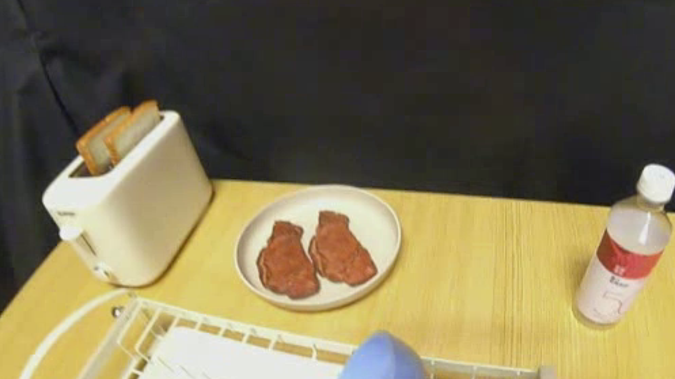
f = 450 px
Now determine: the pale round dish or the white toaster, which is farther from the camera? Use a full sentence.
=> Checking the pale round dish against the white toaster, the farther from the camera turns out to be the pale round dish.
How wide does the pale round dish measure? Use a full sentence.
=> Measured across, the pale round dish comes to 19.4 centimeters.
